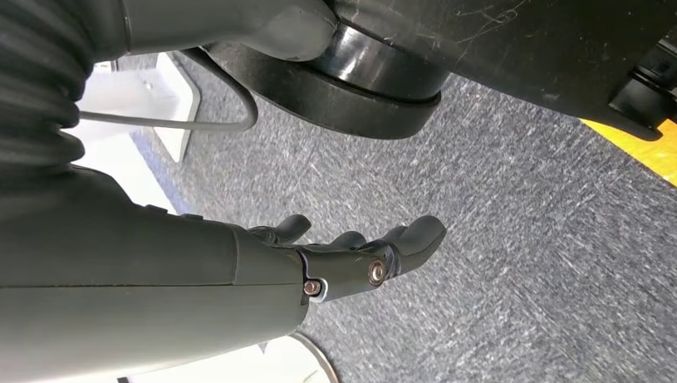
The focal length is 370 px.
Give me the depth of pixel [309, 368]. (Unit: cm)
99.4 centimeters.
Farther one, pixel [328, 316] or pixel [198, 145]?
Pixel [198, 145].
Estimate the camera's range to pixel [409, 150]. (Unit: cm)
75.7 centimeters.
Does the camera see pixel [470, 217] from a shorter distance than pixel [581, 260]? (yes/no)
No.
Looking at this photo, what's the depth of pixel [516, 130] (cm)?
62.1 centimeters.
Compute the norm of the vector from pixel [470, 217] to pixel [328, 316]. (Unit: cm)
47.2 centimeters.
